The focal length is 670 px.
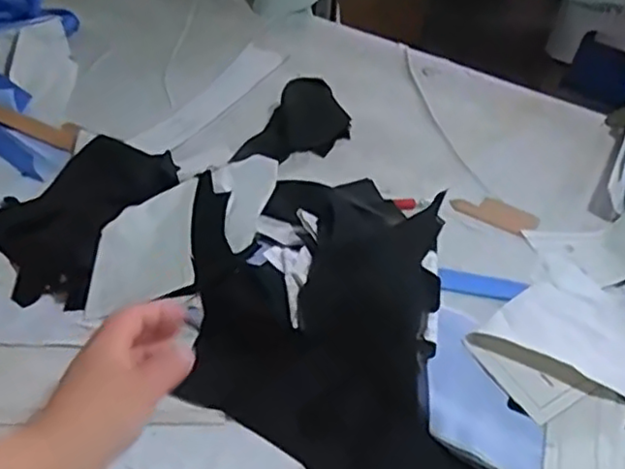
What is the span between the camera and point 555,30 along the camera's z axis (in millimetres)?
2616

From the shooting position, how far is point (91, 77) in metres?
0.812

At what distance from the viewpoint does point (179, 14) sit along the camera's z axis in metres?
0.987

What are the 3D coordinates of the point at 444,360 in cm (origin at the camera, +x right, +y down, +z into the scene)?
(10.1, 9.7, 51.3)

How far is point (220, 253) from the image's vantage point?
0.559 meters

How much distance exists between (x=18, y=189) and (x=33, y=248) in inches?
4.12

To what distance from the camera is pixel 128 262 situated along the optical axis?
0.552 m

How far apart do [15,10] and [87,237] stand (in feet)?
1.472

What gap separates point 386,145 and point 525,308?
276mm

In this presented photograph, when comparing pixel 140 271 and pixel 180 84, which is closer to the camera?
pixel 140 271

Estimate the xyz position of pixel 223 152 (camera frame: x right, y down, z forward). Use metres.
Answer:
(-0.098, -0.090, 0.729)

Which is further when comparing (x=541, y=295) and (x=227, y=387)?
(x=541, y=295)

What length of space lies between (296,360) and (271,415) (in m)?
0.043

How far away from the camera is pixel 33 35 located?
0.792m

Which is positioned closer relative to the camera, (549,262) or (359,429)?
(359,429)

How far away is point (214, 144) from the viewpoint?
29.14 inches

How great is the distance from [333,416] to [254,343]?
79 millimetres

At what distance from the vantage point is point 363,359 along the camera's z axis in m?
0.491

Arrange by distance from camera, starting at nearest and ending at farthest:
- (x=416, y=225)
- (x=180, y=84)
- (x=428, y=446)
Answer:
(x=428, y=446), (x=416, y=225), (x=180, y=84)

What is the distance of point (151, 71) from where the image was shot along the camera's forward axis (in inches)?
33.05

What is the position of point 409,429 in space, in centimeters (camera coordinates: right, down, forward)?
(6.8, 13.8, 47.4)

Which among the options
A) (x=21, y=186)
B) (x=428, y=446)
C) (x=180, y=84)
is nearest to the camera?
(x=428, y=446)

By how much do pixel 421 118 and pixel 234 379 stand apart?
0.449 metres
